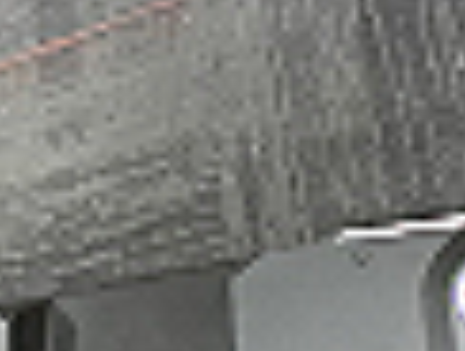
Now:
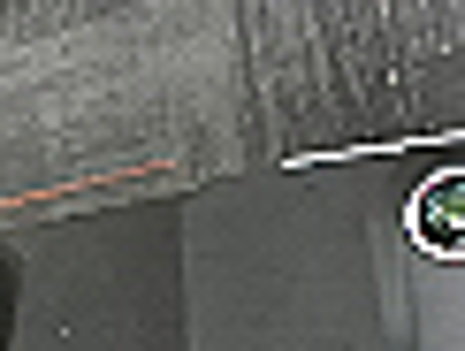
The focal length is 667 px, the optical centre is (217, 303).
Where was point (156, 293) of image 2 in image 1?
out of view
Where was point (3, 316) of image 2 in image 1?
out of view
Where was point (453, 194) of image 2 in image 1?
out of view
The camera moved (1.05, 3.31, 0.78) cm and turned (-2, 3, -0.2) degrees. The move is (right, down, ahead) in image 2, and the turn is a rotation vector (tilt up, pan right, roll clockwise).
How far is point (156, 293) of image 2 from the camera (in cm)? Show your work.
Same point in image 1: out of view, so can't triangulate
Estimated depth ≈ 49.3 cm
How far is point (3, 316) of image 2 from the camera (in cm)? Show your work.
Same point in image 1: out of view, so can't triangulate
Estimated depth ≈ 53.6 cm
